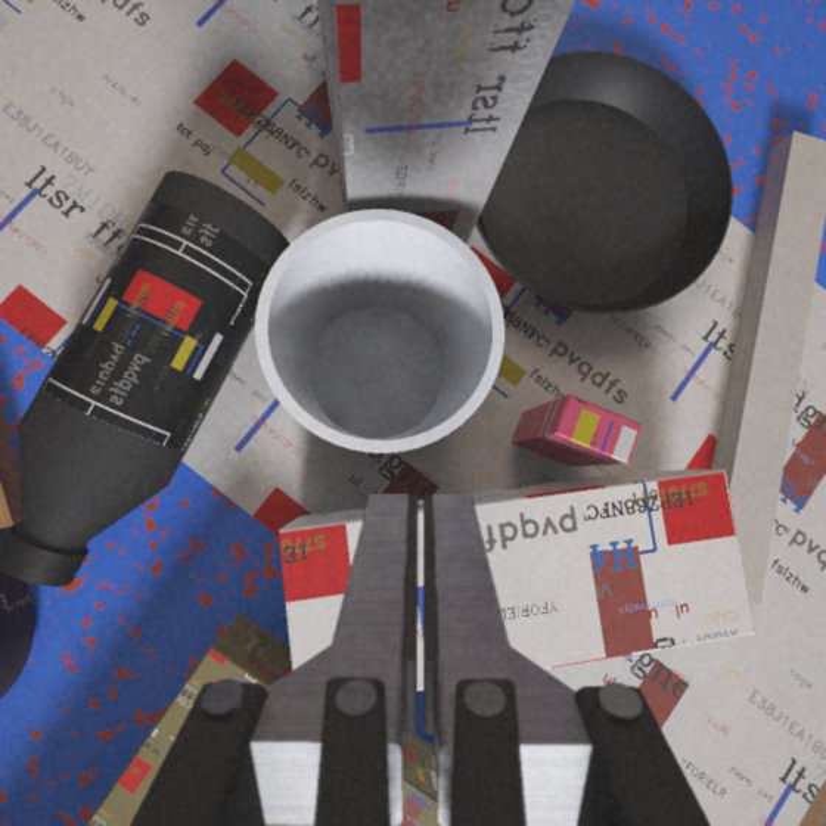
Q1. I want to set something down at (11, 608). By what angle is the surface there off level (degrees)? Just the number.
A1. 90

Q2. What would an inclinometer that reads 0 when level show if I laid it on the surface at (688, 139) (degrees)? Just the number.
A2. 62

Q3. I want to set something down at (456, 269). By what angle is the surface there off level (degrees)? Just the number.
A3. 86

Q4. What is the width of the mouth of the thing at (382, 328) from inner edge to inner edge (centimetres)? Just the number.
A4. 7.7

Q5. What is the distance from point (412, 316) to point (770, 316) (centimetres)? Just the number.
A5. 18.0

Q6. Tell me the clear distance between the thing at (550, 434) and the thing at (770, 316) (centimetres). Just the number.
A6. 7.2

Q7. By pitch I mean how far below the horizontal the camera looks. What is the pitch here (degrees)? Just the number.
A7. 82

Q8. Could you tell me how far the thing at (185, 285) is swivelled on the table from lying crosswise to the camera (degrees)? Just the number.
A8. 64

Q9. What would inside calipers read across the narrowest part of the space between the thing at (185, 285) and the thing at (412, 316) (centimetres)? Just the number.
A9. 1.8

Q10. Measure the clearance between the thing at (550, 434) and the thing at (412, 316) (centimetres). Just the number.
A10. 3.3

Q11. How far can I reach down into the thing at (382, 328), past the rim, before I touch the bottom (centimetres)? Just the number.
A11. 8.3

